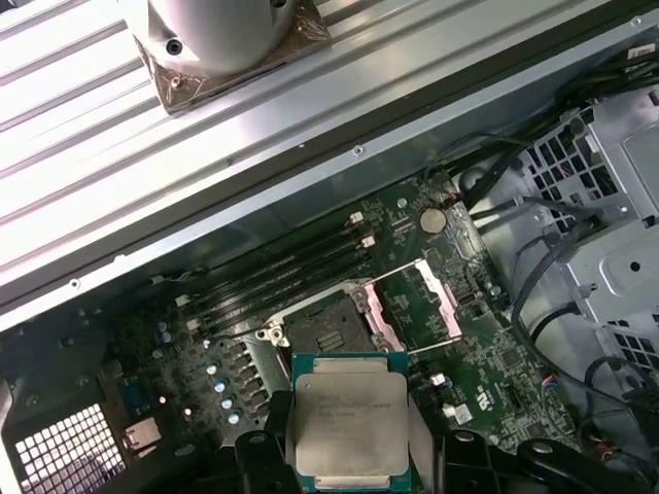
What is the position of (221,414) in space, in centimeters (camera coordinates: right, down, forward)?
(-8.2, 12.7, 31.8)

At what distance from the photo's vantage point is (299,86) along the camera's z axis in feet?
1.185

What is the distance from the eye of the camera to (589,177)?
26.9 cm

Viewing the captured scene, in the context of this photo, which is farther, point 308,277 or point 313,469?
point 308,277

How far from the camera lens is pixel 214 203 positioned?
18.0 centimetres

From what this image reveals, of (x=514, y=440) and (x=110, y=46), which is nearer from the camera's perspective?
(x=514, y=440)

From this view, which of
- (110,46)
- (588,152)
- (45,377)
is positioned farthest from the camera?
(110,46)

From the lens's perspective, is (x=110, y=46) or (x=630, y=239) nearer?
(x=630, y=239)

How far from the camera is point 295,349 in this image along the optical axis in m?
0.317

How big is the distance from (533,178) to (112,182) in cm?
36.0

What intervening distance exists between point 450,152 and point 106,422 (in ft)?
1.057

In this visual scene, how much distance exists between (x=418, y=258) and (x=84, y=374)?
0.246m

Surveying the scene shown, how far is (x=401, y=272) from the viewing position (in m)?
0.323

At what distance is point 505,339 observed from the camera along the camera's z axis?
318 millimetres

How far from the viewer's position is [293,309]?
32.1 centimetres

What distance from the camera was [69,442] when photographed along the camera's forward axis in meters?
0.246

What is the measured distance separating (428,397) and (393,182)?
211 mm

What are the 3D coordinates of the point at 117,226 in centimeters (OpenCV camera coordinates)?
(-18.2, -2.1, 35.3)

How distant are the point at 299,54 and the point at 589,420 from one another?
0.378 metres

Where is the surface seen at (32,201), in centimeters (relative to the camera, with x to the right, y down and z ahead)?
(-26.2, -4.5, 36.0)

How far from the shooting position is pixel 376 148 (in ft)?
0.593

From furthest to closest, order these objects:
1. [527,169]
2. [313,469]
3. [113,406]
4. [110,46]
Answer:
1. [110,46]
2. [527,169]
3. [113,406]
4. [313,469]

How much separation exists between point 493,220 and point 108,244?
285 millimetres
